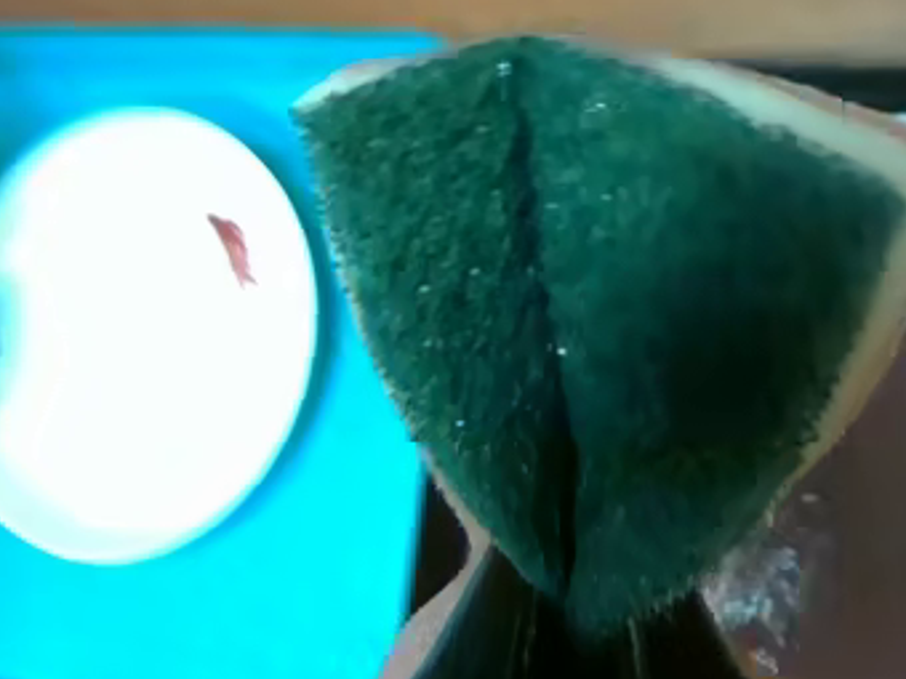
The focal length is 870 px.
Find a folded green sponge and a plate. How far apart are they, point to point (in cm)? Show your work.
Folded green sponge: at (614, 318), depth ~ 6.7 cm
Plate: at (134, 336), depth ~ 37.9 cm
Difference across the image ~ 20.2 cm
Depth difference = 37.9 - 6.7 = 31.2 cm
Total distance = sqrt(difference across the image**2 + depth difference**2) = sqrt(20.2**2 + 31.2**2) = 37.2 cm
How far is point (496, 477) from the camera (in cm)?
7.0
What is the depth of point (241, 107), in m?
0.390
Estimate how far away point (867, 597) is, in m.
0.292
